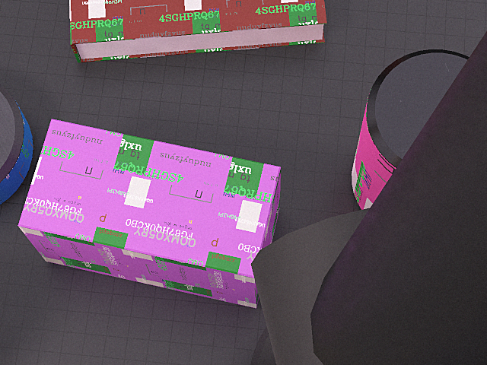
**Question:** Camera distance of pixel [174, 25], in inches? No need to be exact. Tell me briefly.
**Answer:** About 25 inches.

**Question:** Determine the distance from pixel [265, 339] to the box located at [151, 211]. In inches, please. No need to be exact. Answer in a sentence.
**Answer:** I get 4 inches.

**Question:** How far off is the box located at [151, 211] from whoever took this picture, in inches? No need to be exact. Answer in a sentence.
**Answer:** That's 22 inches.

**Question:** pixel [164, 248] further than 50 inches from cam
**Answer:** nope

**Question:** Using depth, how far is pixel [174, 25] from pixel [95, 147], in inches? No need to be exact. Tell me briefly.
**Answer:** About 5 inches apart.

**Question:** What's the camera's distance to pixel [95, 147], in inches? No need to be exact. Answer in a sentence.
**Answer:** That's 22 inches.

